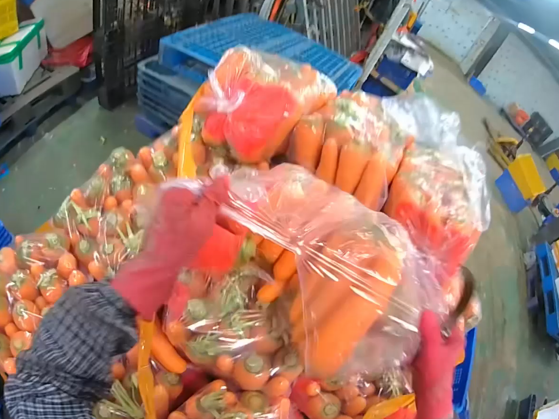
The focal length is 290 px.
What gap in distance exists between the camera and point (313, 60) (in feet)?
5.80

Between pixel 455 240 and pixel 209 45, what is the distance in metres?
1.56

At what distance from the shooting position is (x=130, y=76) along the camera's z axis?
6.542ft

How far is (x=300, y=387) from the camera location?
0.53 m

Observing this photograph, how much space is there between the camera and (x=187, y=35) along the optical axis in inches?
56.91

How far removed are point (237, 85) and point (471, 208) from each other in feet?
1.88

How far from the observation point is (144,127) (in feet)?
5.62

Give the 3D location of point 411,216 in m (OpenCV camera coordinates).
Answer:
(0.283, 0.013, 0.579)

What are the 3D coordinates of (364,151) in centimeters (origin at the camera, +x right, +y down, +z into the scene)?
(18.8, -12.8, 61.6)

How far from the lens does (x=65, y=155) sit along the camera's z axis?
1560 millimetres

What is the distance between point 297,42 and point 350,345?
211.5 centimetres

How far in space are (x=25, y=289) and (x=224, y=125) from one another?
1.780 ft

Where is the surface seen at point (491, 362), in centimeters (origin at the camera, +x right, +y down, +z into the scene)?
(180.3, 123.3, 168.1)

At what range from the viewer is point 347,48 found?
9.334ft

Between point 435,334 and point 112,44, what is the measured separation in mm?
2211

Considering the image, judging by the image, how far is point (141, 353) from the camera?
0.38 m

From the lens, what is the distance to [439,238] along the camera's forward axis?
1.822 ft
